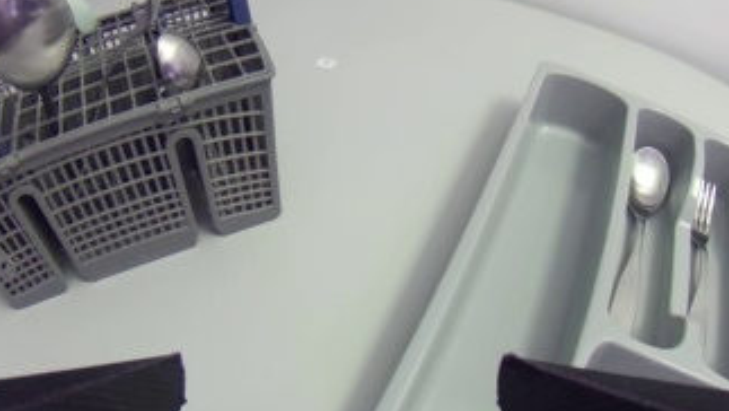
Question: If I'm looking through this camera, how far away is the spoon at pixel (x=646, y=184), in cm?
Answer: 37.3

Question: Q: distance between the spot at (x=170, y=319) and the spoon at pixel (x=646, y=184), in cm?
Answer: 37.0

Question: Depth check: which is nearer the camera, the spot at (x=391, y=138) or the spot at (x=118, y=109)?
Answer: spot at (x=118, y=109)

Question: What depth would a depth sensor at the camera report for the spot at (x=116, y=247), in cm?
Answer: 30.3

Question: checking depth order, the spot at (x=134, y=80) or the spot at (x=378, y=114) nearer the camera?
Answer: spot at (x=134, y=80)

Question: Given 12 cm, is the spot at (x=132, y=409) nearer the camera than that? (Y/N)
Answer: Y

